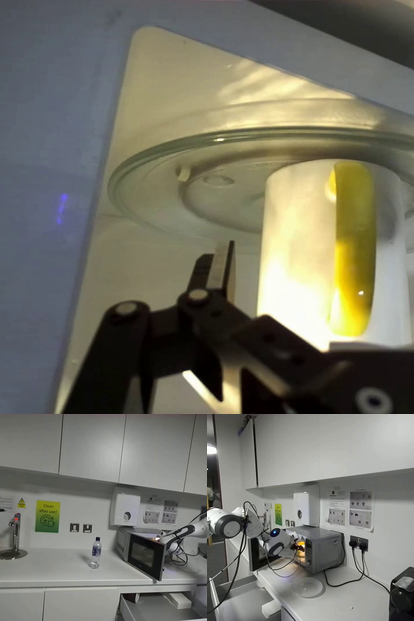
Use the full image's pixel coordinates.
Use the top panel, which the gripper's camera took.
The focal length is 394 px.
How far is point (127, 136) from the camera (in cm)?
20.0
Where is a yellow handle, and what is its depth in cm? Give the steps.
Location: (355, 247)
Opposite edges: (334, 249), (376, 248)
Size in the image = √((376 − 334)² + (249 − 248)²) = 42 px
Actual size ≈ 1.7 cm
Depth = focal length × actual size / size in the image = 394 × 1.7 / 42 = 15.9 cm
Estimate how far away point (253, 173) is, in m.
0.236
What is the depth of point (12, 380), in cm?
9.3
